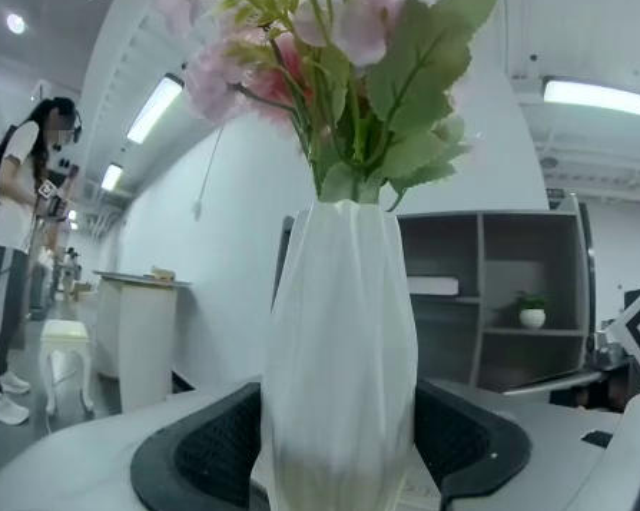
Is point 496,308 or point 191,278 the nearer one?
point 496,308

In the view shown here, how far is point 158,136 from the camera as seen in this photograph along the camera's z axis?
7.131 ft

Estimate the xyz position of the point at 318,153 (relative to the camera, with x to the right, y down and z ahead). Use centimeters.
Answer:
(-0.1, -4.1, 8.4)

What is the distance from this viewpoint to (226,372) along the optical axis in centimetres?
97.3

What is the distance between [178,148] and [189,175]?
3.088 feet

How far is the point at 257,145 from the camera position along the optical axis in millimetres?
1325

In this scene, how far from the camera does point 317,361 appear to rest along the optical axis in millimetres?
63

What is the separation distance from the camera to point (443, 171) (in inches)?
3.34

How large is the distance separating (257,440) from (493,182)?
809 millimetres

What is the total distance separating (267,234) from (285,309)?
1.00m

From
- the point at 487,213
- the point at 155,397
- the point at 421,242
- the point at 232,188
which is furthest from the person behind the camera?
the point at 232,188

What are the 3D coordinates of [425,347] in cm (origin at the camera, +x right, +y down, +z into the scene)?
(30.5, 26.1, 54.6)

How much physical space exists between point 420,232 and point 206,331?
1.20 metres

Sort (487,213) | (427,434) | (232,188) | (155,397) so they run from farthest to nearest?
1. (232,188)
2. (155,397)
3. (487,213)
4. (427,434)

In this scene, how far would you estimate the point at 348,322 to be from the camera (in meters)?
0.07

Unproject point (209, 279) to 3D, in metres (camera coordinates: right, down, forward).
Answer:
(-0.662, 0.137, 1.221)

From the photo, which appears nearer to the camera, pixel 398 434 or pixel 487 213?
pixel 398 434

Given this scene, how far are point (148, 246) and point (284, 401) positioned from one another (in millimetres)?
2727

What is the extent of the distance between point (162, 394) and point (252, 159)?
1430mm

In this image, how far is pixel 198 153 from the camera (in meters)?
1.87

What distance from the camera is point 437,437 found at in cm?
5.3

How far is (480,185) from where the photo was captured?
578 millimetres

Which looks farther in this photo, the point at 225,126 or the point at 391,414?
the point at 225,126
